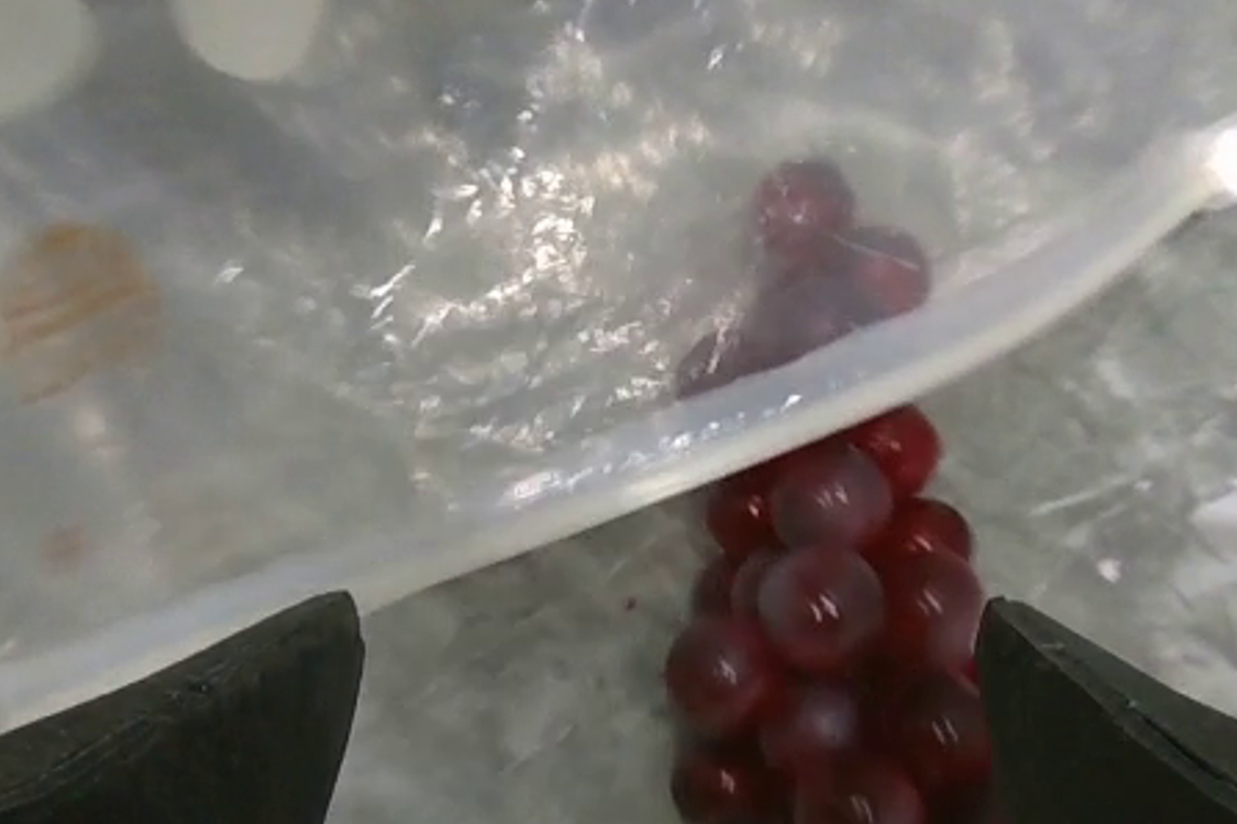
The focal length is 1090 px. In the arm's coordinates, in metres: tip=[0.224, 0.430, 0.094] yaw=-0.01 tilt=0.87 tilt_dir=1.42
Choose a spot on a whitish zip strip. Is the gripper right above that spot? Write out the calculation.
Whitish zip strip: pixel (629, 482)
Going straight down, the gripper lands at: (619, 571)
Offset right in the picture ≈ 0.002 m
Offset up in the picture ≈ 0.019 m
Picture right, in the arm's axes = (cos(yaw), sin(yaw)) = (cos(-0.01), sin(-0.01)) = (1.000, -0.010)
Picture up, in the arm's axes = (-sin(yaw), cos(yaw)) = (0.010, 1.000)
Move = offset right · picture right + offset up · picture up = 0.002 · (1.000, -0.010) + 0.019 · (0.010, 1.000) = (0.002, 0.019) m
New position = tip + move = (0.224, 0.430) + (0.002, 0.019) = (0.226, 0.449) m
Length of the move = √(0.002² + 0.019²) = 0.019 m
Lined up (within 0.02 m)? 0.019 < 0.02, so yes
